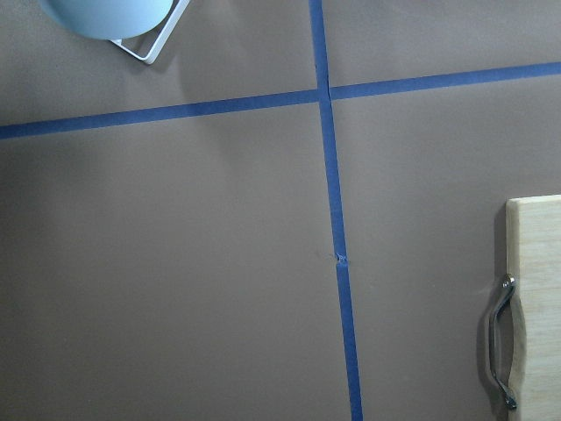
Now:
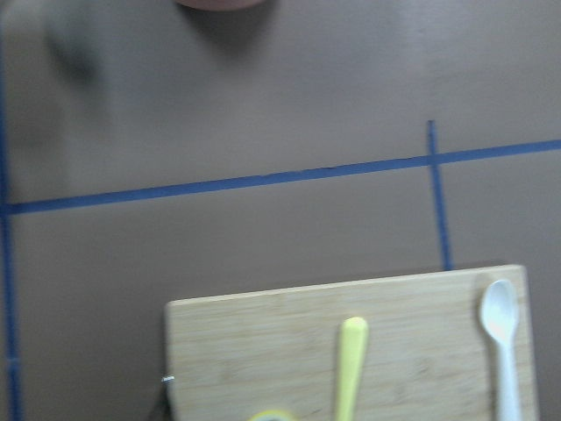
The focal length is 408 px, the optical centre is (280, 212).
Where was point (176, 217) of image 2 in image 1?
[517, 102]
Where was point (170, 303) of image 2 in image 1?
[517, 201]
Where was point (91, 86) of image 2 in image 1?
out of view
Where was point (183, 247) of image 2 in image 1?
[524, 137]
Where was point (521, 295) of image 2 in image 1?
out of view
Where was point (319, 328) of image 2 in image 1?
out of view
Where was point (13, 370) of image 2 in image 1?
[342, 269]
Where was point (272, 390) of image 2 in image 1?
out of view
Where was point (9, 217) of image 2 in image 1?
[333, 102]
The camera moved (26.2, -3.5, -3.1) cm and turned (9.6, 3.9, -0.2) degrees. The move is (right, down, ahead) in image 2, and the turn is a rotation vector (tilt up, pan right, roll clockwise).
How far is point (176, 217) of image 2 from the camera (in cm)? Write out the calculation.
Same point in image 1: (517, 102)
Lens distortion: small
Without the rotation = (517, 102) rotated by (-9.6, -3.9, 0.2) degrees = (475, 176)
Parallax in x = 475 - 176 = 299 px
Pixels from centre = 475 - 280 = 195 px
Depth = (focal length × move right - pixels from centre × move ahead) / parallax = (408 × 26.2 - 195 × (-3.1)) / 299 = (10689.6 - (-604.5)) / 299 = 11294.1 / 299 = 37.8 cm
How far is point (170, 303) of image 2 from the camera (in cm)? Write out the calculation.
Same point in image 1: (517, 201)
Lens distortion: small
Without the rotation = (517, 201) rotated by (-9.6, -3.9, 0.2) degrees = (483, 270)
Parallax in x = 483 - 170 = 313 px
Pixels from centre = 483 - 280 = 203 px
Depth = (focal length × move right - pixels from centre × move ahead) / parallax = (408 × 26.2 - 203 × (-3.1)) / 313 = (10689.6 - (-629.3)) / 313 = 11318.9 / 313 = 36.2 cm
